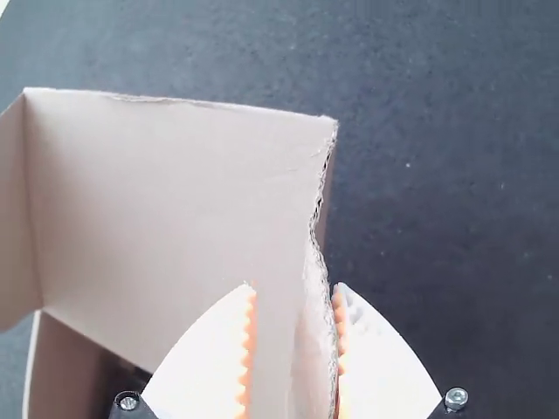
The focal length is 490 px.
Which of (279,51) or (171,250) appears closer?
(171,250)

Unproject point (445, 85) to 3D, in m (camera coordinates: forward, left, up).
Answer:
(0.284, -0.102, 0.086)

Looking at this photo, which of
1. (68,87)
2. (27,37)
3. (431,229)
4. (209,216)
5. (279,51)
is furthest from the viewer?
(27,37)

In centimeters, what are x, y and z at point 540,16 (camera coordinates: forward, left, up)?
(26.8, -18.3, 14.7)

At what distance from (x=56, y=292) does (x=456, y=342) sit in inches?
8.81

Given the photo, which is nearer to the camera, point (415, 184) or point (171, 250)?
point (171, 250)

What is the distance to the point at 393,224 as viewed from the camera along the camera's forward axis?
27.8 cm

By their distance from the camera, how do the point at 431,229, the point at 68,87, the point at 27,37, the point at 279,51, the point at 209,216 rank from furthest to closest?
the point at 27,37 → the point at 68,87 → the point at 279,51 → the point at 431,229 → the point at 209,216

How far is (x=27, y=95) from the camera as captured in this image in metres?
0.21

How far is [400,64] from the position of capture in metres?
0.30

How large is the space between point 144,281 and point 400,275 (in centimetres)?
14.5

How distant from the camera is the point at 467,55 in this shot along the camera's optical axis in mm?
282

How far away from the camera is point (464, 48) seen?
284mm

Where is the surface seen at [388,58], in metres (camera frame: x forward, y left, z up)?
(0.301, -0.068, 0.108)

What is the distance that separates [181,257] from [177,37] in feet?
0.81

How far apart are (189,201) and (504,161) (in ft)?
0.62

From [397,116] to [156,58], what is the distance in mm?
207

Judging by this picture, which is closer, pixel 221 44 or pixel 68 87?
pixel 221 44

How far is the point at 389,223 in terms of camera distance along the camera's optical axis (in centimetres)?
27.9

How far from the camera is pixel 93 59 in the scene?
0.40 meters

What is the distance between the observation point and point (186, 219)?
0.19m

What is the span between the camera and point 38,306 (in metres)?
0.23
